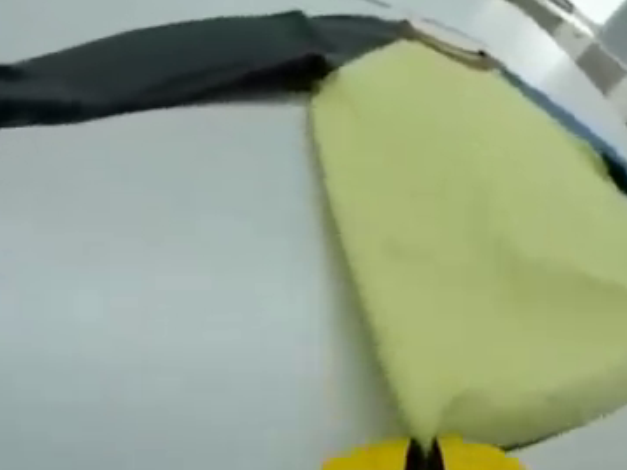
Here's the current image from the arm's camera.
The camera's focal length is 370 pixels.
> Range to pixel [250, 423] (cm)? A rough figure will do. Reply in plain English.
Measured from the camera, pixel [250, 423] is 13 centimeters away.
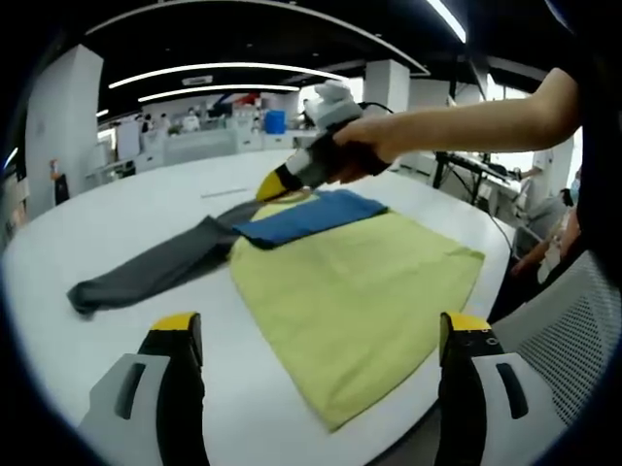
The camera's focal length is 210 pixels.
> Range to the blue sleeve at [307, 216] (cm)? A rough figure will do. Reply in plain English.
Measured from the camera, the blue sleeve at [307, 216] is 39 centimeters away.
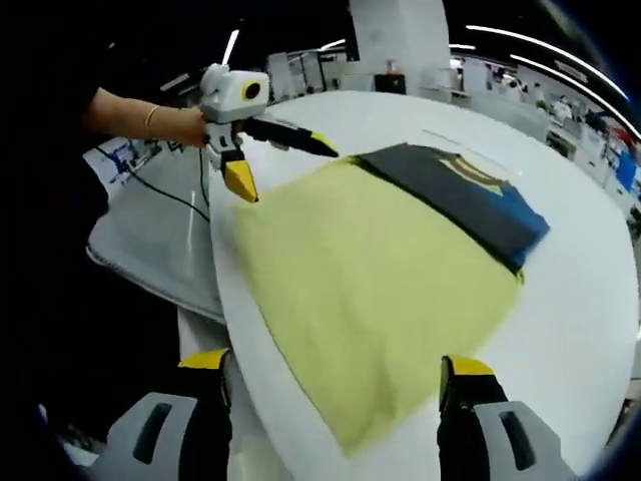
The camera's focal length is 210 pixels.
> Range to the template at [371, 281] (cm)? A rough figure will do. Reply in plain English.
Measured from the camera, the template at [371, 281] is 20 centimeters away.
